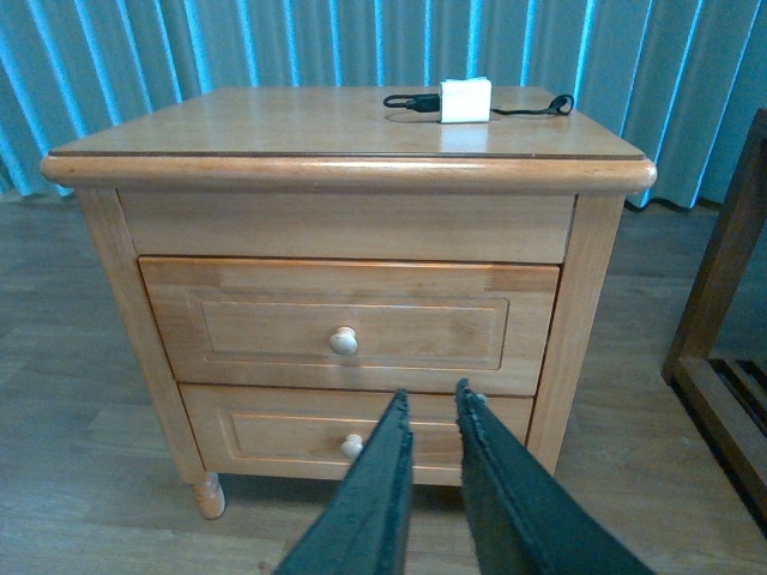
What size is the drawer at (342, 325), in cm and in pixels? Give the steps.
True size ≈ 36.5 cm
Edges: (157, 321), (546, 331)
Size in pixels = √((546 - 157)² + (331 - 321)²) = 389 px
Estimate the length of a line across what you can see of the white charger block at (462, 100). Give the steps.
True size ≈ 4.7 cm
Edges: (441, 100), (490, 100)
Size in pixels = 490 - 441 = 49 px
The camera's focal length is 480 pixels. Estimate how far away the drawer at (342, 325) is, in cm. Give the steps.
Distance from the camera = focal length × true size / size in pixels = 480 × 36.5 / 389 = 45.0 cm
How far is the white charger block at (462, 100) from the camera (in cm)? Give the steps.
Distance from the camera = focal length × true size / size in pixels = 480 × 4.7 / 49 = 46.0 cm
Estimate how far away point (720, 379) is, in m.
0.817
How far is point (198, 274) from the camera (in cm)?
42.4
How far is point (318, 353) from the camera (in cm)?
46.1
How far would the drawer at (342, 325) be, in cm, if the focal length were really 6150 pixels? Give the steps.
Distance from the camera = focal length × true size / size in pixels = 6150 × 36.5 / 389 = 577.1 cm
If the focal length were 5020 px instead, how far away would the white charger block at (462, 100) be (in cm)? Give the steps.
Distance from the camera = focal length × true size / size in pixels = 5020 × 4.7 / 49 = 481.5 cm
